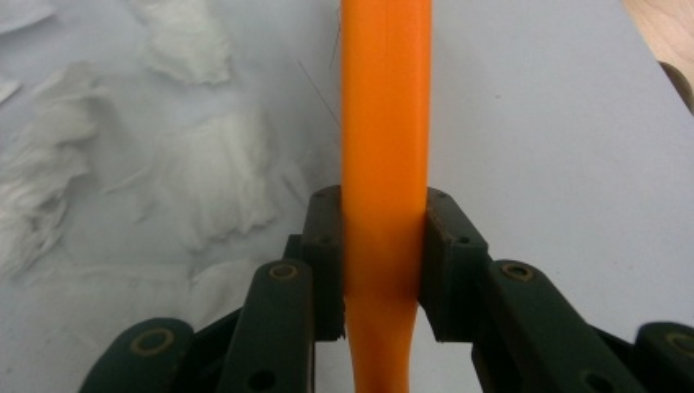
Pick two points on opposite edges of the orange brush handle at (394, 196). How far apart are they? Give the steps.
True size ≈ 2.1 cm
Edge pixels: (341, 196), (426, 196)
Apparent size = 426 - 341 = 85 px
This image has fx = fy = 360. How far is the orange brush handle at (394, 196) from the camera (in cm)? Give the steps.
Depth = focal length · true size / apparent size = 360 · 2.1 / 85 = 8.9 cm
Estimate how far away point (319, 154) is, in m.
0.158
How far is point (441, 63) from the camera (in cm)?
17.3
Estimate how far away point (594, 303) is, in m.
0.176
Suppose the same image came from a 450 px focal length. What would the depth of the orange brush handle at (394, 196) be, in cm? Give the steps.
Depth = focal length · true size / apparent size = 450 · 2.1 / 85 = 11.1 cm
